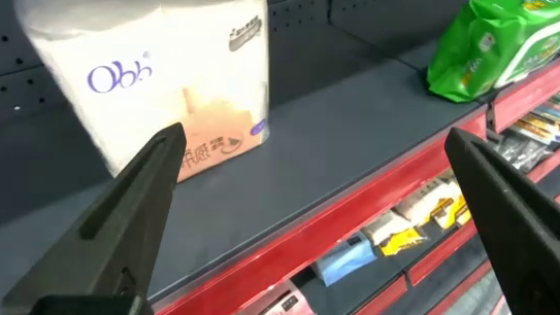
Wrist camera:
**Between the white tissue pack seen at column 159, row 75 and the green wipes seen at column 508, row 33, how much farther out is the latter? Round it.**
Roughly 7 cm

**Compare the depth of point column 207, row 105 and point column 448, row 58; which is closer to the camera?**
Point column 207, row 105

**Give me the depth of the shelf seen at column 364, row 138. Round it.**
Roughly 37 cm

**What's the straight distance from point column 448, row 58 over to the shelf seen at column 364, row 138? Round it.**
Roughly 15 cm

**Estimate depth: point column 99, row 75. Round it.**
Roughly 23 cm

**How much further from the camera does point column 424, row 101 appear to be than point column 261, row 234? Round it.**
Roughly 13 cm

